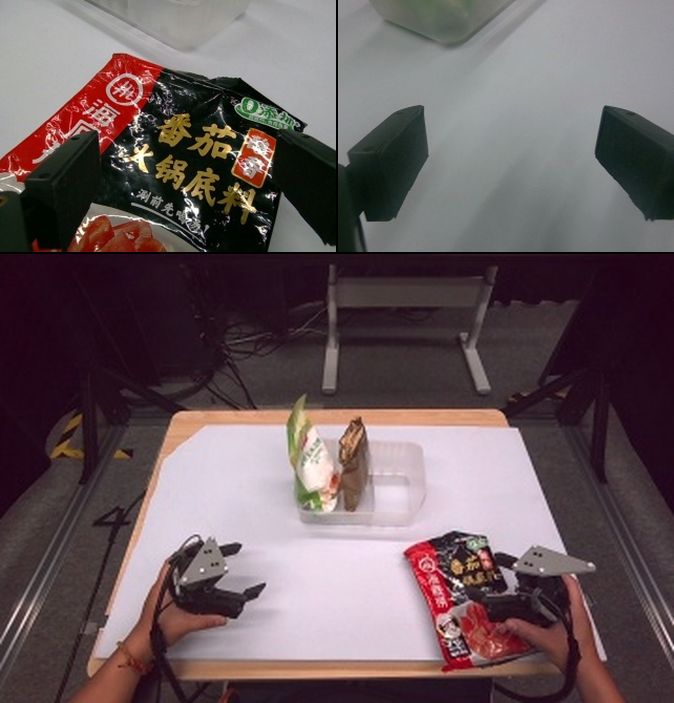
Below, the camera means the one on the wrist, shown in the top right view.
Question: Estimate the distance between the camera and the tray at <443, 18>.
1: 37.8 cm
2: 19.4 cm
Answer: 2

Question: Any idea how far pixel <444, 96> is from the tray at <443, 18>?
1: 3.3 cm
2: 7.0 cm
3: 4.8 cm
4: 2.2 cm
Answer: 2

Question: Is it pixel <444, 96> or pixel <405, 114> that's farther from the camera?
1: pixel <405, 114>
2: pixel <444, 96>
Answer: 2

Question: depth check: pixel <526, 131> beyond pixel <531, 54>?
1: Yes
2: No
Answer: 2

Question: Can you tell me which is farther away, pixel <436, 191> or pixel <485, 98>?
1: pixel <485, 98>
2: pixel <436, 191>
Answer: 1

Question: Estimate the camera's range to pixel <525, 88>.
1: 34.3 cm
2: 17.8 cm
Answer: 2

